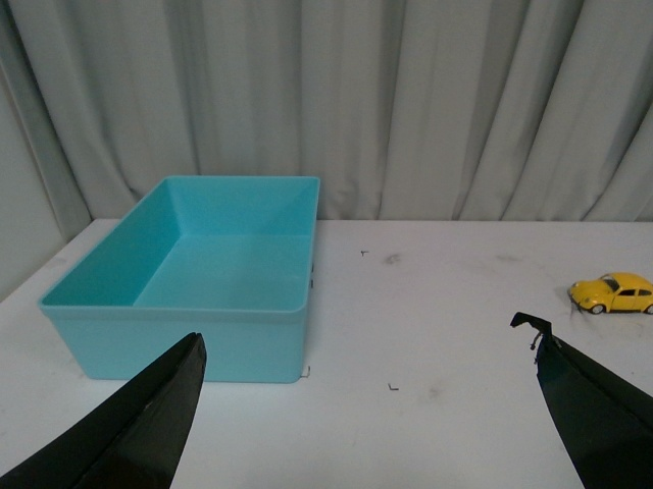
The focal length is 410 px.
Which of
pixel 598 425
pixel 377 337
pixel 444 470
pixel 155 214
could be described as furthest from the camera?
pixel 155 214

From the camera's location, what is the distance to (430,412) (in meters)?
0.382

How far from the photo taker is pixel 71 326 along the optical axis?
0.360 meters

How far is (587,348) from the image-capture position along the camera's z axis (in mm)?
459

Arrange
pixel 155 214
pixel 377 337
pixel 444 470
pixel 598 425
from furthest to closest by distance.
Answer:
1. pixel 155 214
2. pixel 377 337
3. pixel 444 470
4. pixel 598 425

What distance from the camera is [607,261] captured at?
606 millimetres

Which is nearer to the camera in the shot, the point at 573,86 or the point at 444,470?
the point at 444,470

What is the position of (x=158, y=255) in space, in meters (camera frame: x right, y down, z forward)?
(-0.237, 0.007, 0.574)

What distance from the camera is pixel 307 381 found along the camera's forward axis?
1.349 feet

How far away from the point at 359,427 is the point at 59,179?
22.14 inches

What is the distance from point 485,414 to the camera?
381mm

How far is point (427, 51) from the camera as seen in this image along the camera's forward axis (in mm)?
524

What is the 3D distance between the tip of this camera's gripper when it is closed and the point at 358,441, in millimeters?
293

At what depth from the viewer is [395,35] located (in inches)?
20.76

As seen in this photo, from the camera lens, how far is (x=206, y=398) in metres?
0.392

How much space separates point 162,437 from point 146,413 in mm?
10

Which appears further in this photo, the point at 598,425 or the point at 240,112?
the point at 240,112

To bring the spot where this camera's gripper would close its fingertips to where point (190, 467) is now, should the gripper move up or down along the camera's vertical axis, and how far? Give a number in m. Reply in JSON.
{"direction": "down", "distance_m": 0.157}

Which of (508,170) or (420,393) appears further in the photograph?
(508,170)

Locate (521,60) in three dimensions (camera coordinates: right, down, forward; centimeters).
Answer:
(26.2, -25.4, 54.0)

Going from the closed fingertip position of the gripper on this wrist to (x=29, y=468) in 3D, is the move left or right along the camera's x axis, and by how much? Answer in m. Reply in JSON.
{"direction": "left", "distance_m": 0.053}

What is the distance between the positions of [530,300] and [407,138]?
0.923 feet

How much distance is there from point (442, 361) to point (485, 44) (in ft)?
1.353

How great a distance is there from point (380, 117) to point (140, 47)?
330 millimetres

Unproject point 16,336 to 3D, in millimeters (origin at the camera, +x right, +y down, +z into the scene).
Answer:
(-353, 99, 460)

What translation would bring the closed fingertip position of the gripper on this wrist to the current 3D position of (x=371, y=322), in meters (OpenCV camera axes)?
(0.046, 0.065, 0.387)

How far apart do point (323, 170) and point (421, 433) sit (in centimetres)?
39.6
